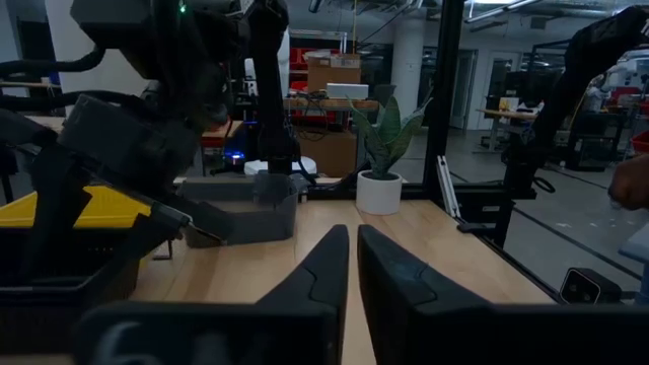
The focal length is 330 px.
### Looking at the photo, should the gripper move up or down to increase its distance from the black basket located at (64, 275)?
up

### Straight-line distance from the fingertips of the gripper to the yellow basket located at (123, 207): at most 70 cm? Write 1 for yes and 0 for no.
1

### Does moving the gripper forward 40 cm result in the fingertips passing the black basket located at (64, 275)? Write 1 for yes and 0 for no.
1

### which way do i move the gripper sideways to get away from the black basket located at (64, 275)?
right

